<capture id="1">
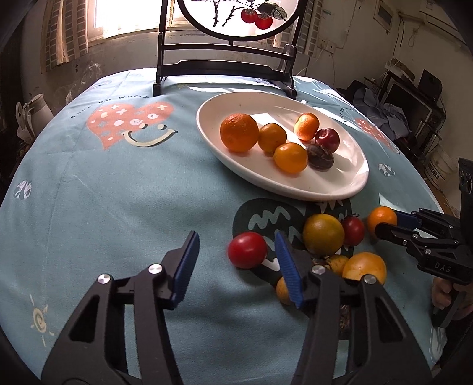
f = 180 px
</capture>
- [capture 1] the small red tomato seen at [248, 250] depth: 12.7cm
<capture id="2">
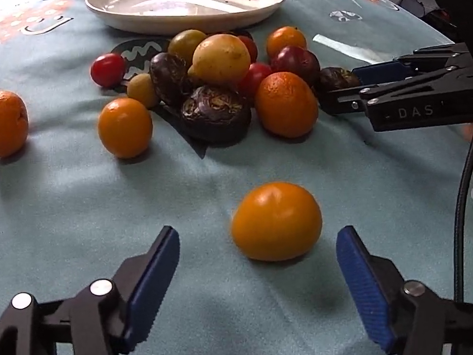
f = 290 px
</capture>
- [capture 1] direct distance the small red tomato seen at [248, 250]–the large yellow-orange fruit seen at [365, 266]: 9.1cm
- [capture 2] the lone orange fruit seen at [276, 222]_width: 4.1cm
